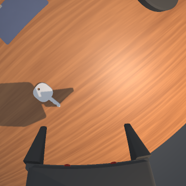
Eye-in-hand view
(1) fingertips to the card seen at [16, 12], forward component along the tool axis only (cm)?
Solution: approx. 11.8 centimetres
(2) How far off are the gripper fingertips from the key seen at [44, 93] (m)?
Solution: approx. 0.096 metres
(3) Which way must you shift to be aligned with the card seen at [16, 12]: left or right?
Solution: left
